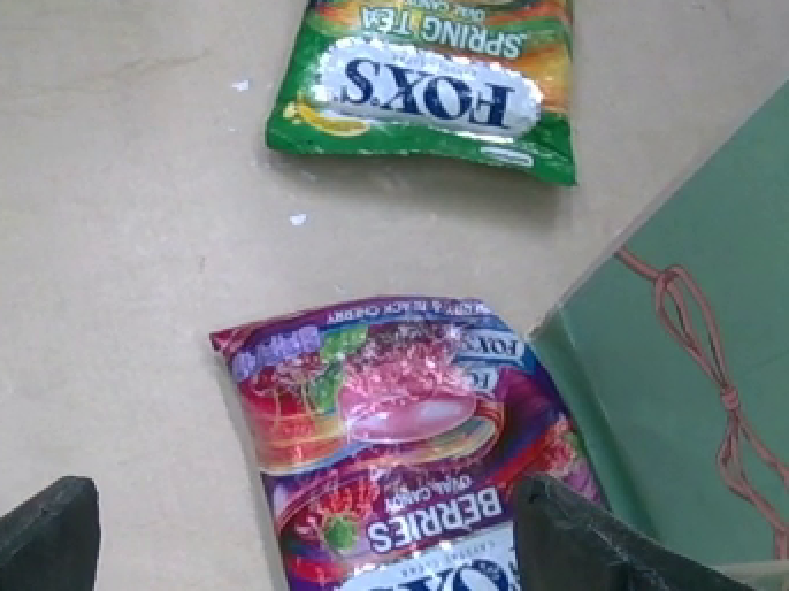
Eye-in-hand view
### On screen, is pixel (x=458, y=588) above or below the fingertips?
below

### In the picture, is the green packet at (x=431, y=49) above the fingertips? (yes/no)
yes

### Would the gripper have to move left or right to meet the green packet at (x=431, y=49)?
right

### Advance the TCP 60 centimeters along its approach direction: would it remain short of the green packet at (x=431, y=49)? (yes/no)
no

